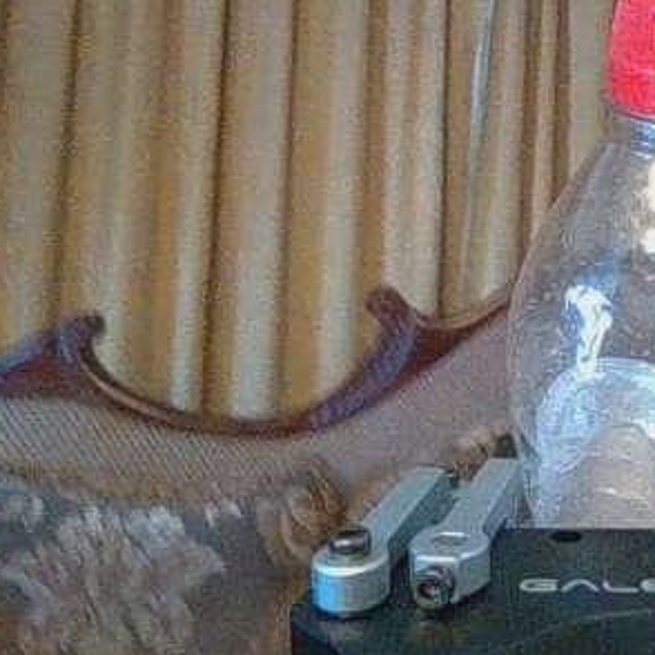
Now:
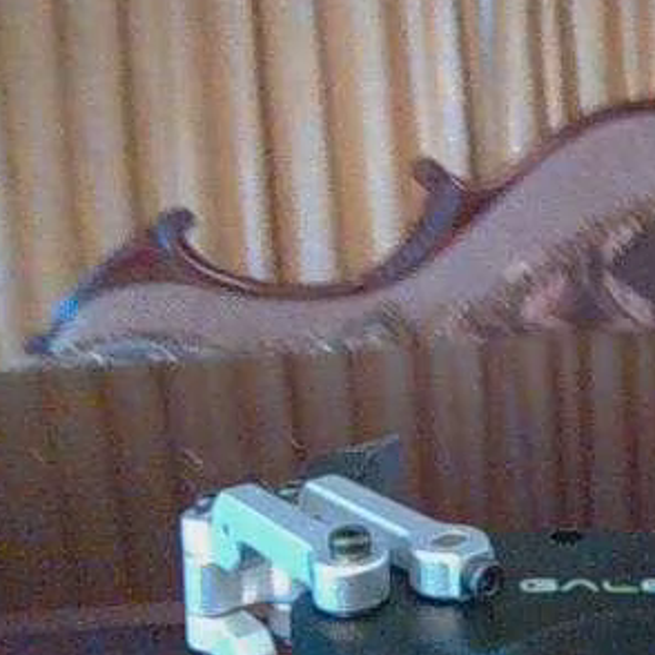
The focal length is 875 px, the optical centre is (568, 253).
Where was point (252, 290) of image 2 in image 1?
[164, 420]
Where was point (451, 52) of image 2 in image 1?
[431, 161]
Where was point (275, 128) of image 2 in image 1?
[224, 222]
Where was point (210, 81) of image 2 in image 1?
[159, 163]
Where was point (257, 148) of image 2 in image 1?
[201, 242]
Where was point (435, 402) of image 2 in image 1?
out of view
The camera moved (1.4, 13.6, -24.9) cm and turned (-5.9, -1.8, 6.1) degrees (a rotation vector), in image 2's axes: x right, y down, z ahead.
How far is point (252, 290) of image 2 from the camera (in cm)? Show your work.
Match in image 1: (164, 420)
Lens distortion: small
With the camera's turn undone = (164, 420) rotated by (5.9, 1.8, -6.1) degrees = (218, 366)
Disparity in y = 366 - 290 = 76 px
Pixels from centre = 366 - 253 = 113 px
Depth = (focal length · move down - pixels from centre · move ahead) / disparity = (875 · 13.6 - 113 · (-24.9)) / 76 = (11900 - (-2813.7)) / 76 = 14713.7 / 76 = 193.6 cm
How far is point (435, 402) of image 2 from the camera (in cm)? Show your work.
Match in image 1: out of view, so can't triangulate
Depth by eye ≈ 60.0 cm
